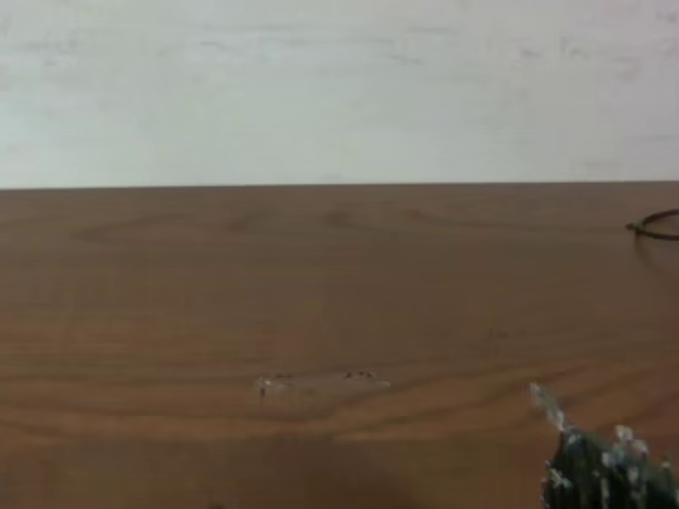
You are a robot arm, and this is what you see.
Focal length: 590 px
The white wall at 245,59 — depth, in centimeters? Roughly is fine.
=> 56
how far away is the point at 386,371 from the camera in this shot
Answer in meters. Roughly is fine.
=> 0.38
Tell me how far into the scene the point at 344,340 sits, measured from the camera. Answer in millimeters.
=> 401
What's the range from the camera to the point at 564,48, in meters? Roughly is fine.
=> 0.60
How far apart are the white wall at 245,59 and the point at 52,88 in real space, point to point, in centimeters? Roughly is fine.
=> 19
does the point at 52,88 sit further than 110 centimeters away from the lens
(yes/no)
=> No
